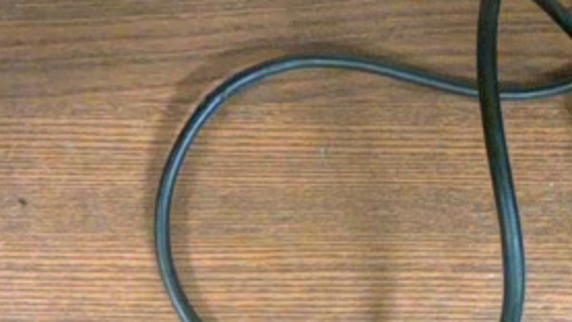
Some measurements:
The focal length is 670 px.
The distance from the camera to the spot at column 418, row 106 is 25.5 cm.
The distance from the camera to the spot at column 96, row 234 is 24.9 cm.
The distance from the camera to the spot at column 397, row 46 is 25.8 cm.
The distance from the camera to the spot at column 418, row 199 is 25.0 cm.
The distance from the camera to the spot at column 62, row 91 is 25.6 cm.
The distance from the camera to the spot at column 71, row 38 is 25.9 cm.
